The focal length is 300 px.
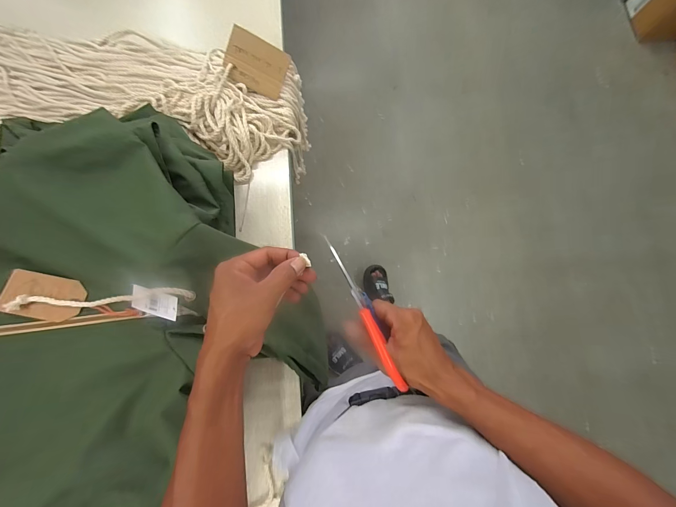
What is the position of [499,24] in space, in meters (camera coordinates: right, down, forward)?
(0.831, -1.182, 1.554)

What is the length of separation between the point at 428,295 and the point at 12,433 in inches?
48.36

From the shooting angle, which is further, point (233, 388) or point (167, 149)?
point (167, 149)

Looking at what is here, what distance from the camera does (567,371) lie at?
4.297 ft

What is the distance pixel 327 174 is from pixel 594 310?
134.0 cm

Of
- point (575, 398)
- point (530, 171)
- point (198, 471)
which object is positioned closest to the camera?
point (198, 471)

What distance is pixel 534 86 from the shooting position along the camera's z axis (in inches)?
61.68

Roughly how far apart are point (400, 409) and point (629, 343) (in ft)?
5.254

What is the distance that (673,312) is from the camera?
1368 mm

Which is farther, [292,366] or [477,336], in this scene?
[477,336]

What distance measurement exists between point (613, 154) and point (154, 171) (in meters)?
2.029

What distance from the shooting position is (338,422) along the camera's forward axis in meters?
0.337

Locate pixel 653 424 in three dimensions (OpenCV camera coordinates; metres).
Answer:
(1.327, 0.721, 1.270)

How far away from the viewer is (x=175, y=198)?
0.427 metres

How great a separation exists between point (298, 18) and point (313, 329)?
4.839ft

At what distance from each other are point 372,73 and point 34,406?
5.340ft

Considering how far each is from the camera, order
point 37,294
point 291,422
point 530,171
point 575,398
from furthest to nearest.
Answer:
point 530,171 → point 575,398 → point 291,422 → point 37,294

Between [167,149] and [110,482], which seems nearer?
[110,482]

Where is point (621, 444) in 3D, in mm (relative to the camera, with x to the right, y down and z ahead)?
(1160, 782, 1235)

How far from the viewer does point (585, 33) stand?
1.510m

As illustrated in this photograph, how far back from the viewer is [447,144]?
4.684ft

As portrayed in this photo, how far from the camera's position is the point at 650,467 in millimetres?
1223

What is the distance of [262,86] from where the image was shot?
0.581 metres
